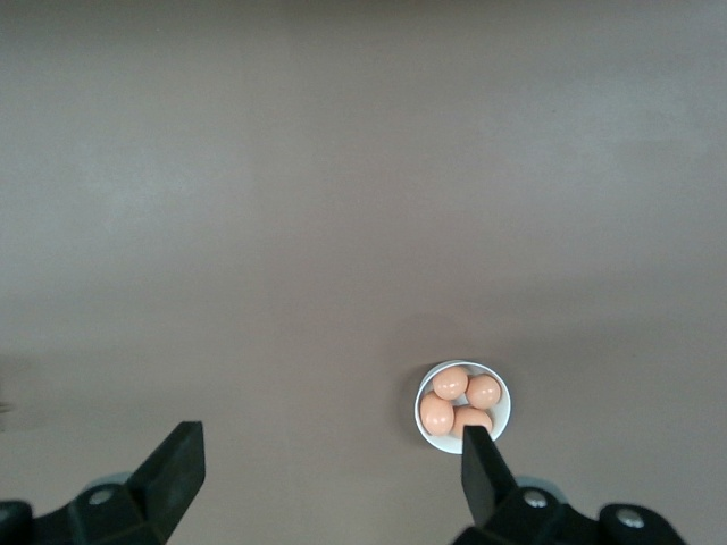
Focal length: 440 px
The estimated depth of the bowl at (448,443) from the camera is 54.5 cm.
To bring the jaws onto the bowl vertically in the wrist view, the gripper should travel 19.4 cm down.
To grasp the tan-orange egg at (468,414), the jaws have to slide right.
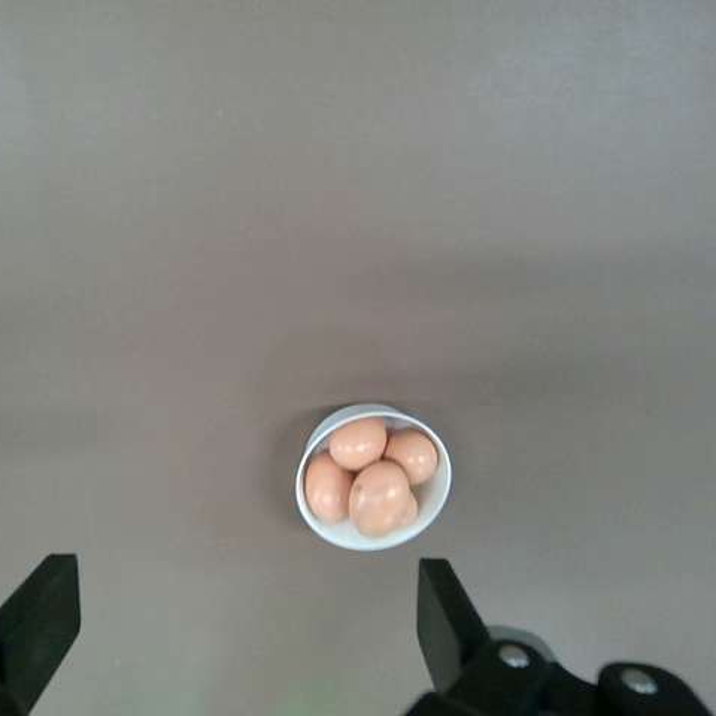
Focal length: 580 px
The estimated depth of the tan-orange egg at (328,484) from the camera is 43.4 cm.
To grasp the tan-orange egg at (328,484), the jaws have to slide right.
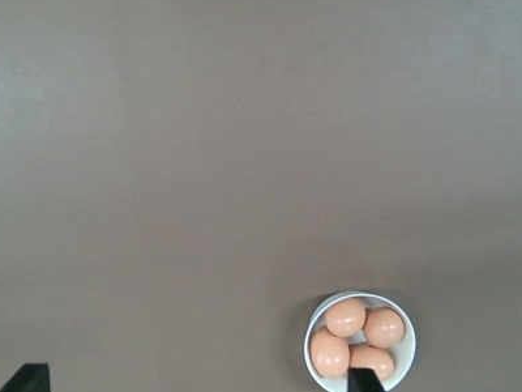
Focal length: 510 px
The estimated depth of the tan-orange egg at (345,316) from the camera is 52.8 cm.
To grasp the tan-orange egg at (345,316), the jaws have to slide right.
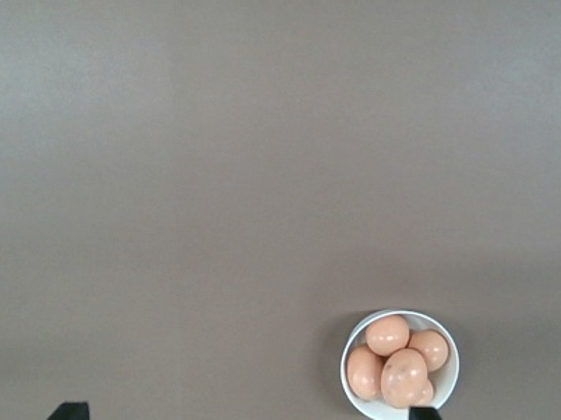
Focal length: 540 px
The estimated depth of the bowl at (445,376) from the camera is 55.2 cm.
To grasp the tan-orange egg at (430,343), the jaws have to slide right.
